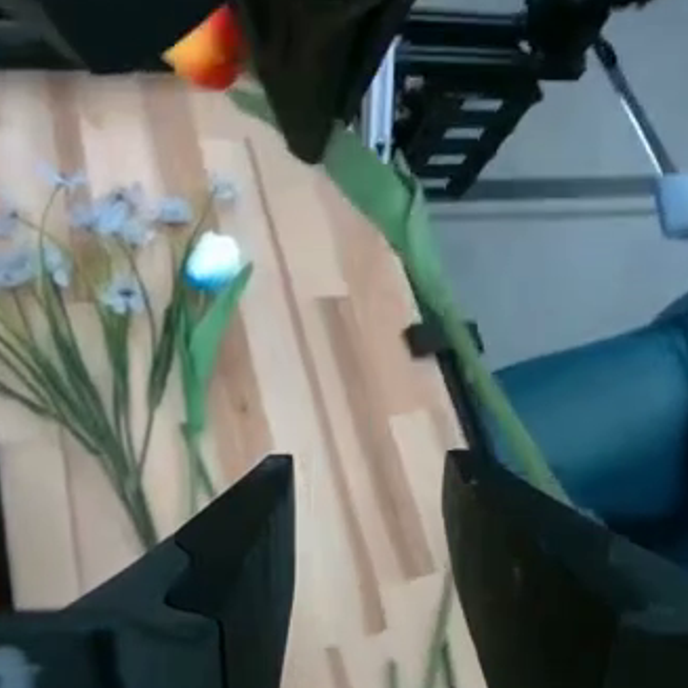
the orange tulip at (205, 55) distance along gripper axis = 13.9 cm
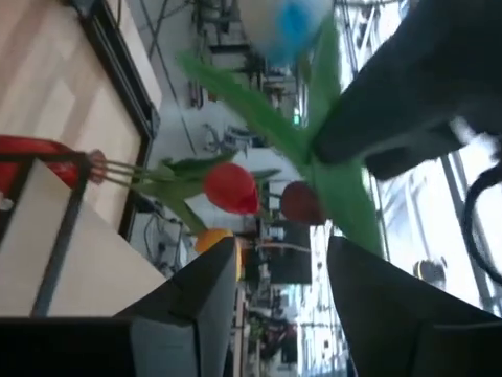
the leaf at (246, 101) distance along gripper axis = 3.3 cm
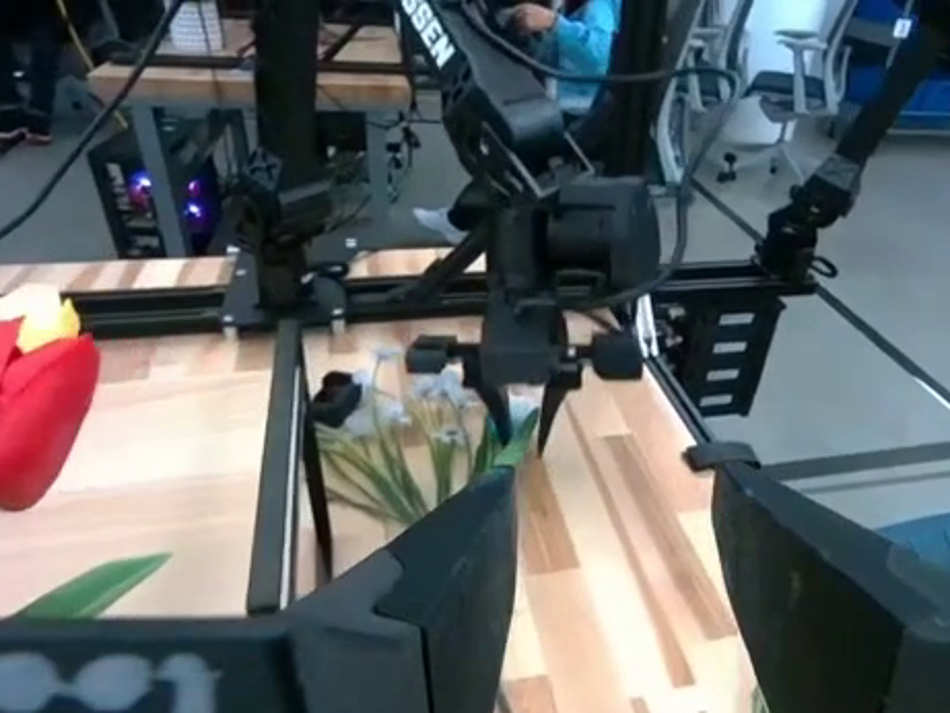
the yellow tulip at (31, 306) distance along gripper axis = 7.1 cm
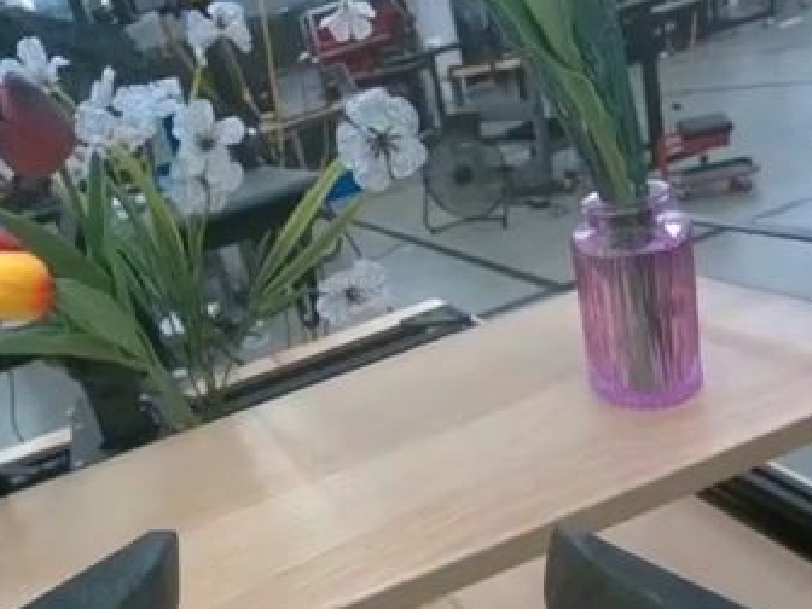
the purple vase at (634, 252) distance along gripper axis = 20.6 cm
